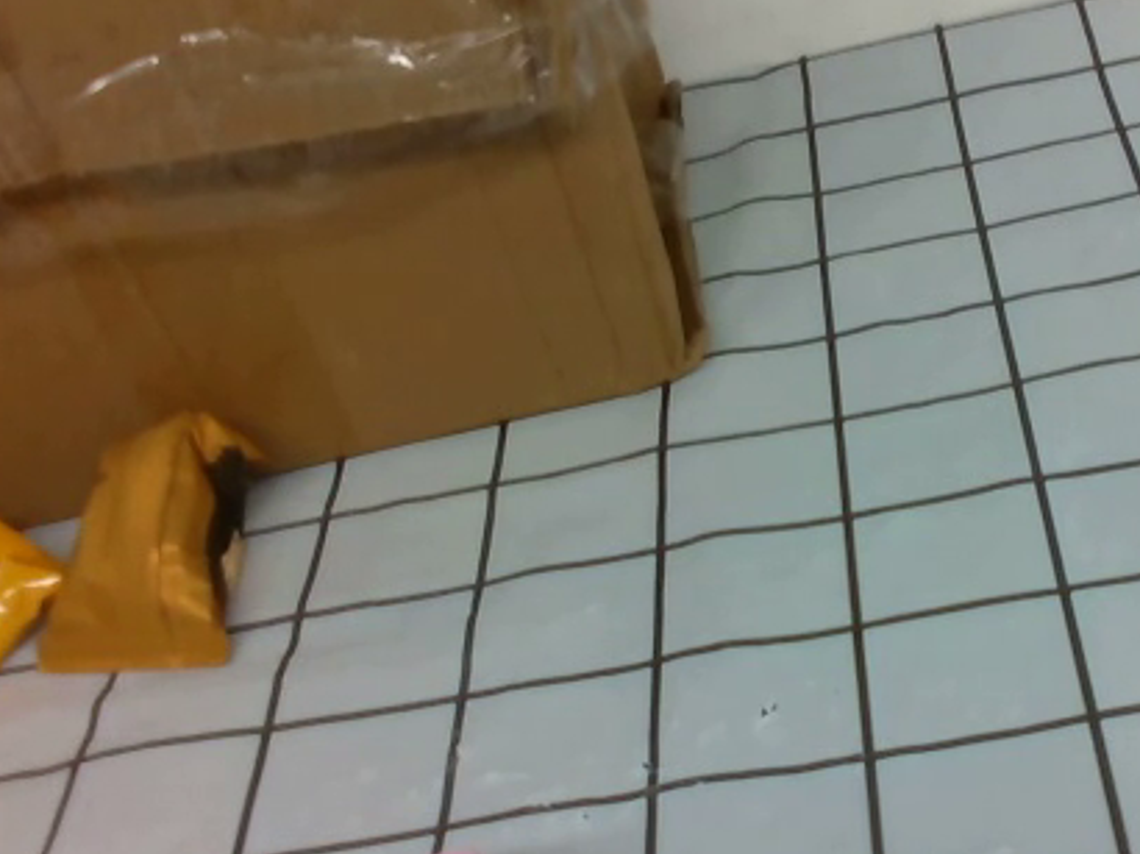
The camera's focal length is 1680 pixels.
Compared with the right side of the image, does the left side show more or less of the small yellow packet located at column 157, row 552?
more
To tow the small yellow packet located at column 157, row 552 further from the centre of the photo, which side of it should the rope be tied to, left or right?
left
